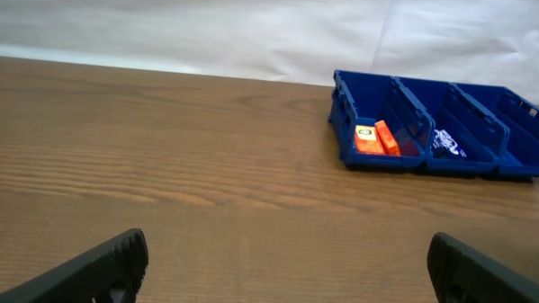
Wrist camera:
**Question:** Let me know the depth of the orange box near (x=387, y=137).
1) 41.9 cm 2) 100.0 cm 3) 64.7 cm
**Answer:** 1) 41.9 cm

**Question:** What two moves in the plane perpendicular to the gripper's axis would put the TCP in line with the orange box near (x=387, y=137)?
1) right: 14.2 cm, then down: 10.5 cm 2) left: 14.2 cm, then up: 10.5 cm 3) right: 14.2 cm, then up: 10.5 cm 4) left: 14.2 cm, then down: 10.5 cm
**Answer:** 1) right: 14.2 cm, then down: 10.5 cm

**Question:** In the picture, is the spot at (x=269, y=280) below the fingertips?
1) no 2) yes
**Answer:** 2) yes

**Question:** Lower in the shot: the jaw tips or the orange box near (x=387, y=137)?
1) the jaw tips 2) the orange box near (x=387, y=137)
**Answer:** 1) the jaw tips

